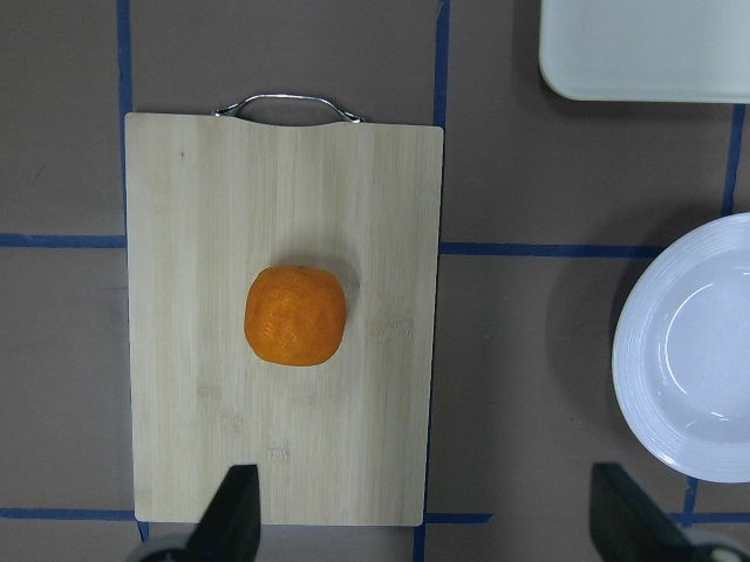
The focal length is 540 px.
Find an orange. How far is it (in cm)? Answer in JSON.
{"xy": [295, 310], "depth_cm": 37.0}
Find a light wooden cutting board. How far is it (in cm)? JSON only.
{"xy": [232, 198], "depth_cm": 42.5}
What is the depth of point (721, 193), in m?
0.444
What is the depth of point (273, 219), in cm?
42.8
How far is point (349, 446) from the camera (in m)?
0.457
